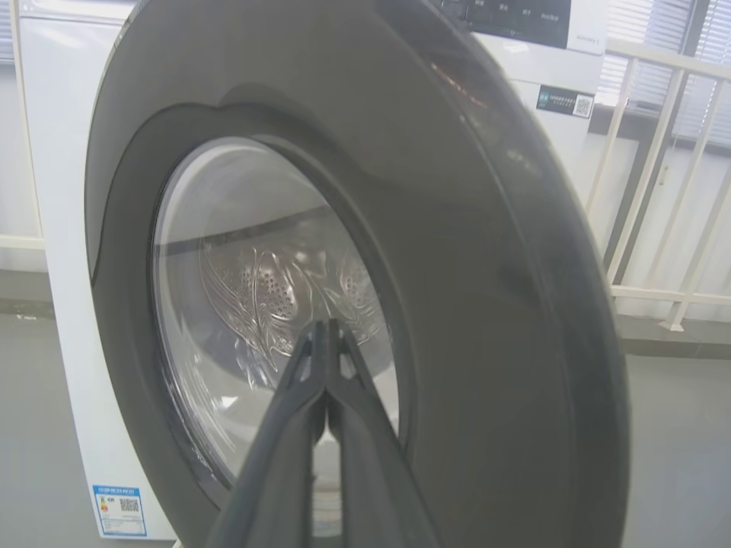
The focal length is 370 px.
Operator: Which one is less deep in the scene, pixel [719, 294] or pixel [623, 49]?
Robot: Pixel [623, 49].
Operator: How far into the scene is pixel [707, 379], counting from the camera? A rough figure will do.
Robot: 1.3 m.
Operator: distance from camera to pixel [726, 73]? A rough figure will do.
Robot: 1.2 m.
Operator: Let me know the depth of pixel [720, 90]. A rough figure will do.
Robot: 1.2 m.
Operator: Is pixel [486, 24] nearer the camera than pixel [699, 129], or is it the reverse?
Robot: Pixel [486, 24].
